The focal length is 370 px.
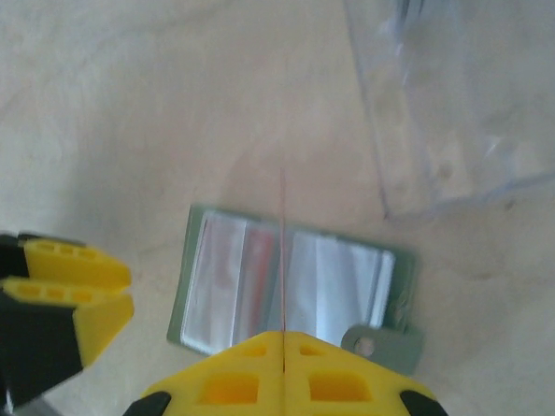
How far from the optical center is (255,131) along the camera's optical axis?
0.851 feet

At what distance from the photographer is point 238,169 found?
0.263 m

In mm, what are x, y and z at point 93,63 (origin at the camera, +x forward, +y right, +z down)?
(349, -175, -138)

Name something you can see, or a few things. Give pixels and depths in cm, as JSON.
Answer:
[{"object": "thin red card", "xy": [282, 278], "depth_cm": 23.0}]

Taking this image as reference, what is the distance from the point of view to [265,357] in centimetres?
7.6

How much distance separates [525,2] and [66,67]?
15.17 inches

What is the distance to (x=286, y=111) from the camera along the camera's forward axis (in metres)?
0.249

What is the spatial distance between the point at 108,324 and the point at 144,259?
0.355ft

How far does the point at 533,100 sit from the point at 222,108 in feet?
0.633

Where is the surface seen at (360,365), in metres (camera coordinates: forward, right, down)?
(0.071, 0.016, 0.031)

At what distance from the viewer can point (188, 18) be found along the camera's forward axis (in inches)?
11.70

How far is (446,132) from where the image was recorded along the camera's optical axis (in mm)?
201

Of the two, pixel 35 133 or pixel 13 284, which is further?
pixel 35 133

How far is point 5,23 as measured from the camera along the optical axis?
0.430 meters

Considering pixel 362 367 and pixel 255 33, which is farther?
pixel 255 33

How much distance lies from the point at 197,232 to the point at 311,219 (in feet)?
0.289

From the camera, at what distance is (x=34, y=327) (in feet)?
0.551

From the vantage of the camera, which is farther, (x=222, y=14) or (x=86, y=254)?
(x=222, y=14)
